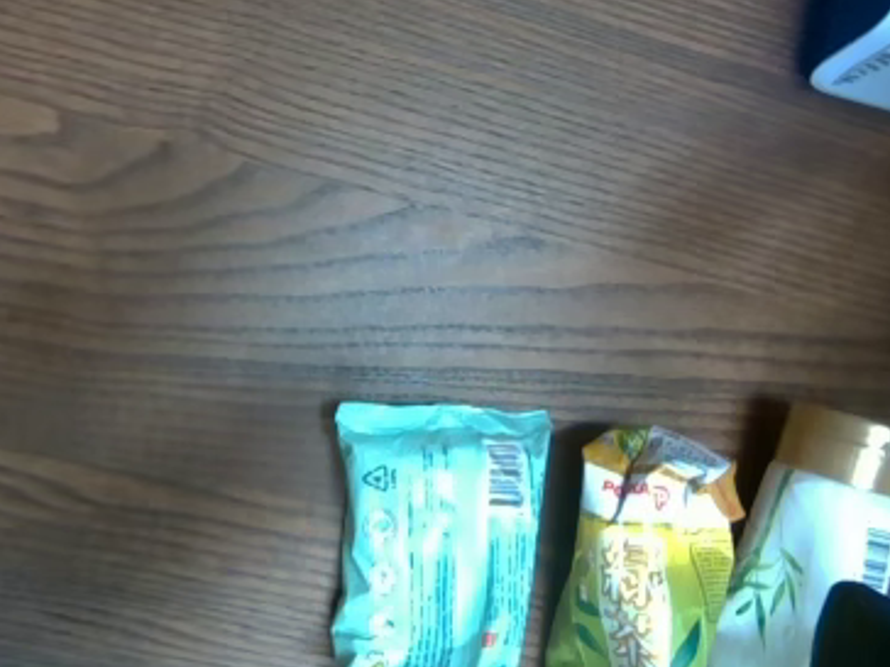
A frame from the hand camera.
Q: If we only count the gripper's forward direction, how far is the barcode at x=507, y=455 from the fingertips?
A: The barcode at x=507, y=455 is 0.177 m ahead.
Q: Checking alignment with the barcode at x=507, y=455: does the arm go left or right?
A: Right, judging by the image.
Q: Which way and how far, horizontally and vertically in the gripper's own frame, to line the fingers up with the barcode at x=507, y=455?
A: You'd move 0.044 m right and 0.095 m down.
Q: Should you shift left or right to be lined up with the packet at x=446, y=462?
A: Right, no doubt.
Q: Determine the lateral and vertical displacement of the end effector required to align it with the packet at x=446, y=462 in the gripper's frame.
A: You'd move 0.021 m right and 0.093 m down.
